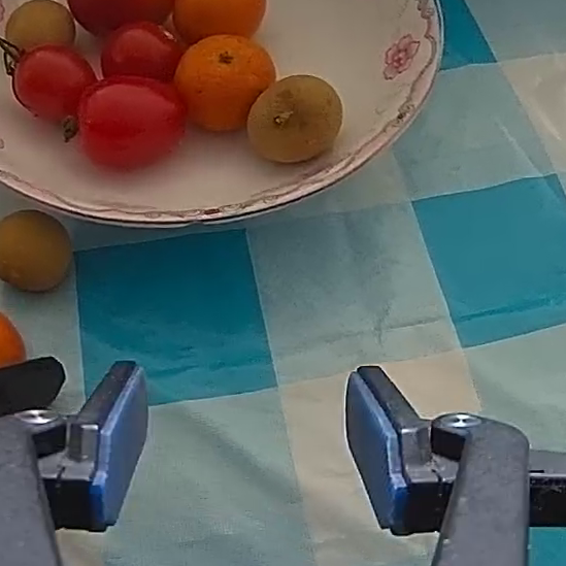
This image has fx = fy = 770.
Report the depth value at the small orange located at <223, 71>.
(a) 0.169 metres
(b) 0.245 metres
(b) 0.245 metres
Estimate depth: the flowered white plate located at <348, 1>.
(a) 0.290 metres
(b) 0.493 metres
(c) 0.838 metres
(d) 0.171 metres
(a) 0.290 metres
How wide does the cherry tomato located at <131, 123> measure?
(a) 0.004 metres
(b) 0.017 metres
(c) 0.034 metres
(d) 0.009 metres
(c) 0.034 metres
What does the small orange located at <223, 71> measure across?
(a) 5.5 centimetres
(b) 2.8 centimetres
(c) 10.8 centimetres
(b) 2.8 centimetres
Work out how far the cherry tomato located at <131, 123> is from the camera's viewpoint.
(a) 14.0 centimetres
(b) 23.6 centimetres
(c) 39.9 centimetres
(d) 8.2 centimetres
(b) 23.6 centimetres
